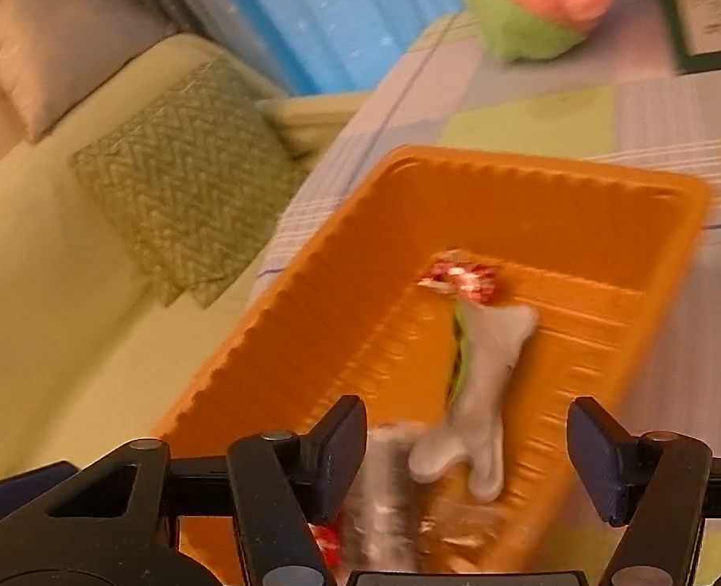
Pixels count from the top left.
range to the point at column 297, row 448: 10.2 cm
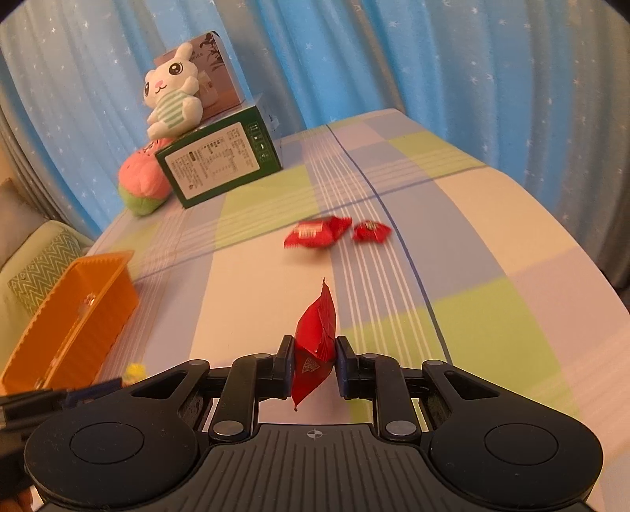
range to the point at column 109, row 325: 29.3 cm
